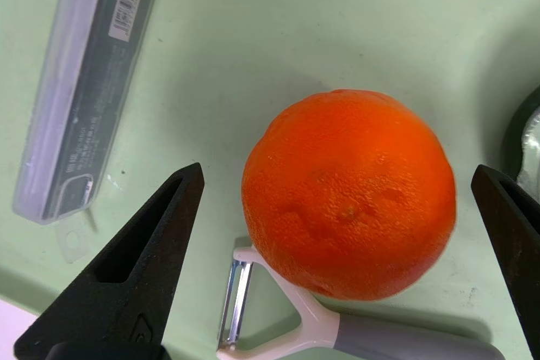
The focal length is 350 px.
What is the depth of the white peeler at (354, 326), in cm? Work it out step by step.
Real size ≈ 13.8 cm
Endpoints: (225, 303), (500, 352)
Apparent size = √((500 - 225)² + (352 - 303)²) = 279 px
Distance from the camera = focal length · real size / apparent size = 350 · 13.8 / 279 = 17.3 cm
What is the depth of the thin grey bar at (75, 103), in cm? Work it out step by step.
Real size ≈ 3.4 cm
Endpoints: (36, 94), (120, 114)
Apparent size = √((120 - 36)² + (114 - 94)²) = 86 px
Distance from the camera = focal length · real size / apparent size = 350 · 3.4 / 86 = 13.8 cm
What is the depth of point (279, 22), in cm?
15.3
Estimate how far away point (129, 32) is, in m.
0.146
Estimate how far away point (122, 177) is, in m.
0.172
